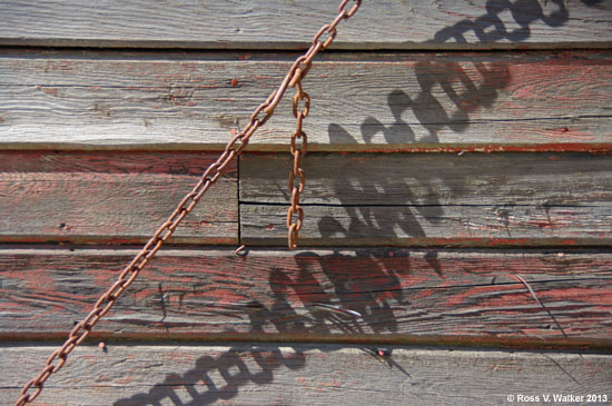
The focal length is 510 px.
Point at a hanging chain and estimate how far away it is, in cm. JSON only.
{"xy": [298, 166], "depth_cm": 75.8}
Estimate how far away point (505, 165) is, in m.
0.856
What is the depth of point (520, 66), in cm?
84.5
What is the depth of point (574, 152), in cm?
85.5
